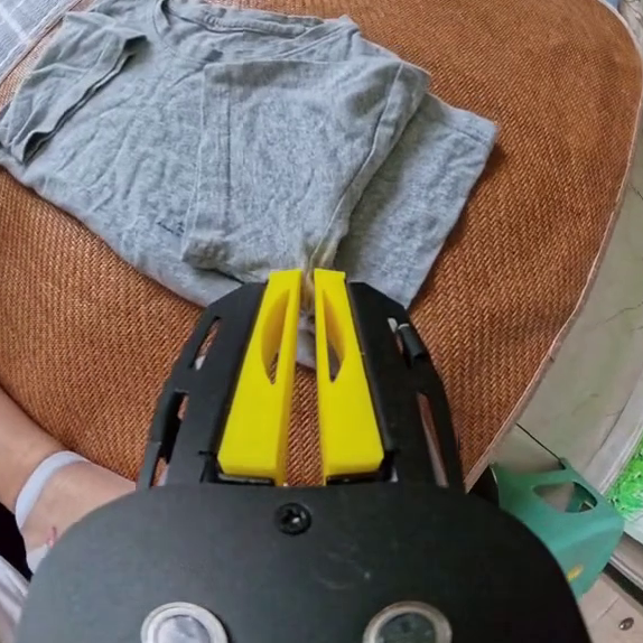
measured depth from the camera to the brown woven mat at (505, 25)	23.2 cm
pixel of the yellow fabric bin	yellow fabric bin not found
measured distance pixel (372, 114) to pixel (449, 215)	10.1 cm
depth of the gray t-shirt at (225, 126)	22.5 cm
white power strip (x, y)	not visible
